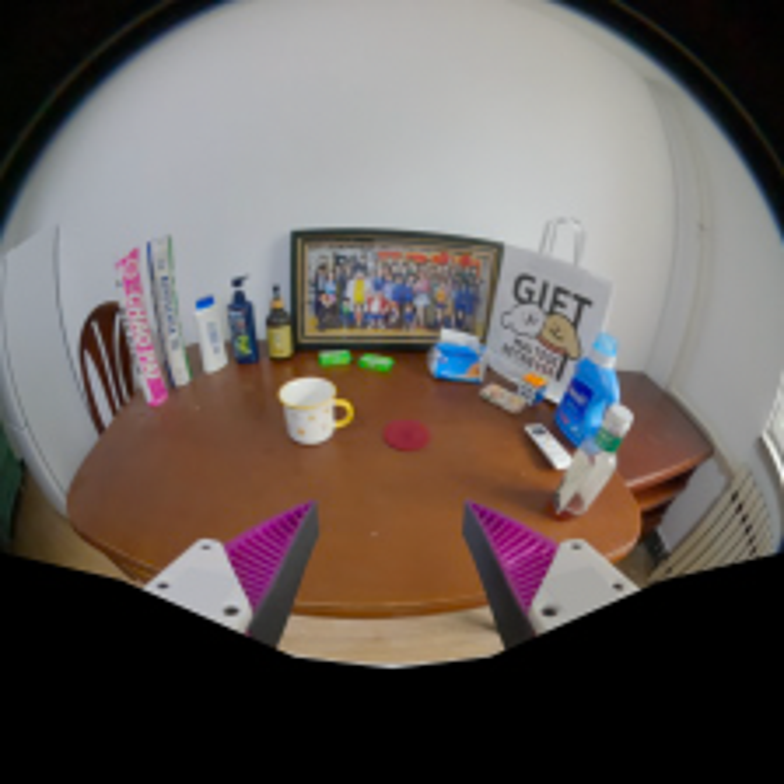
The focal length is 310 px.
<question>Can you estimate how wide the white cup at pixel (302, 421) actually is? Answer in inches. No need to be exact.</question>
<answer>About 4 inches across.</answer>
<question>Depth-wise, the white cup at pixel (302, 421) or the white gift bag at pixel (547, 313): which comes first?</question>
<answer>The white cup, it seems.</answer>
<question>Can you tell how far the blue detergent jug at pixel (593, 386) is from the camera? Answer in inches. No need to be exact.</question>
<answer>19 inches or so.</answer>
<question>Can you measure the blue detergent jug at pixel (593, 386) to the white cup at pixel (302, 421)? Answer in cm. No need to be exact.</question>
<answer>Close to 53 centimetres.</answer>
